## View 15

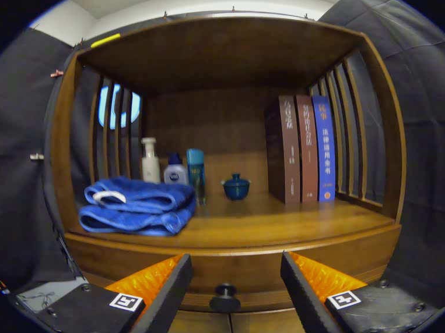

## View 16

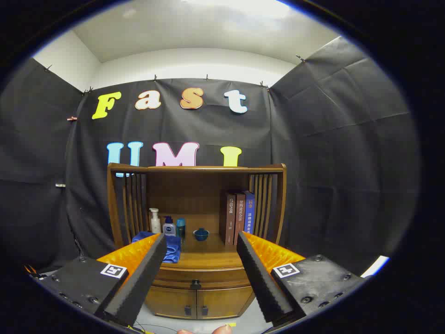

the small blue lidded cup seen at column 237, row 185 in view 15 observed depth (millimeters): 440
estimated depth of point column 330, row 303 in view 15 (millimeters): 54
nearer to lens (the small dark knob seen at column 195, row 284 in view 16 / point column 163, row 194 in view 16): small dark knob seen at column 195, row 284 in view 16
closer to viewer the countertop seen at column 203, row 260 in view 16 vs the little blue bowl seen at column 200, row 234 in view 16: countertop
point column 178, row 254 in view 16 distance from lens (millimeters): 460
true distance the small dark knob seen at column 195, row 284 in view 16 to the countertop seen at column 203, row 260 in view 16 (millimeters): 117
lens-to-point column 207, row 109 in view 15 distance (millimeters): 563
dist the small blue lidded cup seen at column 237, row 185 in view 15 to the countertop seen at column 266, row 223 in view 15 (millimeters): 173
